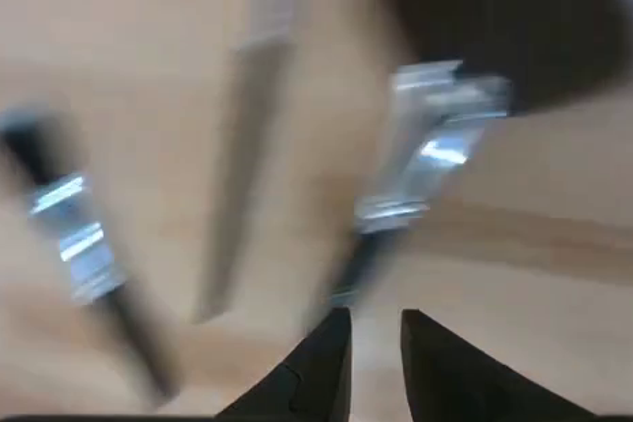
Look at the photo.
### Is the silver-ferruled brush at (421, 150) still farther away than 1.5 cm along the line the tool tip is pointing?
yes

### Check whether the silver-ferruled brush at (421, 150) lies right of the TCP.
yes

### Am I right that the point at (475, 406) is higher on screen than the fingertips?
no

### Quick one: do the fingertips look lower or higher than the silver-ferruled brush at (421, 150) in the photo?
lower

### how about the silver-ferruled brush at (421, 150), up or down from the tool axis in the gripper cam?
up

